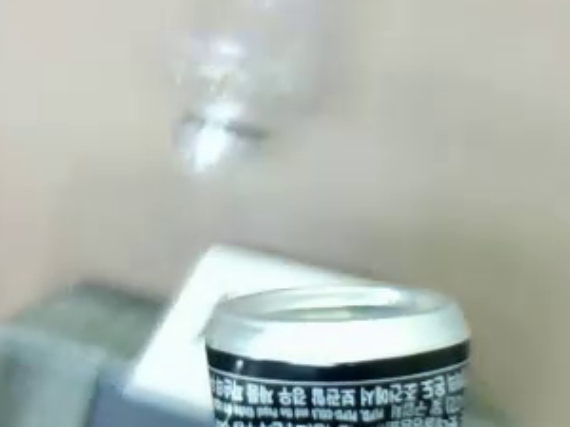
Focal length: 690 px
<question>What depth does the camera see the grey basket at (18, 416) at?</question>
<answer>about 37.2 centimeters</answer>
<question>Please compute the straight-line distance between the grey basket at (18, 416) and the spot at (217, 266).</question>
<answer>about 15.1 centimeters</answer>
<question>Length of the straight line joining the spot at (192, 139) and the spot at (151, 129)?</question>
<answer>about 2.5 centimeters</answer>
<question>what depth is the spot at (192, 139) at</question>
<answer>about 37.0 centimeters</answer>
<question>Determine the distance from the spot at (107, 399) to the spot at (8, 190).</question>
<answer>about 13.9 centimeters</answer>
